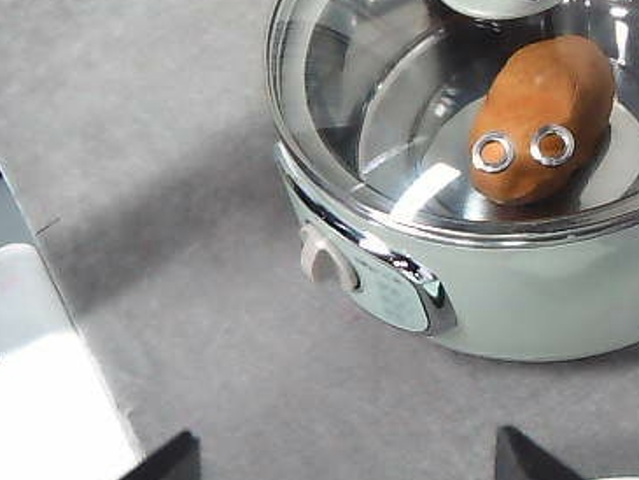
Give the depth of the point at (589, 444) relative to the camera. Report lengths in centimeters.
38.2 centimeters

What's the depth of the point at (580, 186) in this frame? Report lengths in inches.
15.8 inches

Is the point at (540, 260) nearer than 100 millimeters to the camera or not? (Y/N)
N

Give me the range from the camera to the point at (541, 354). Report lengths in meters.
0.373 meters

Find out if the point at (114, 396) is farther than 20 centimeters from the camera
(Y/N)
Y

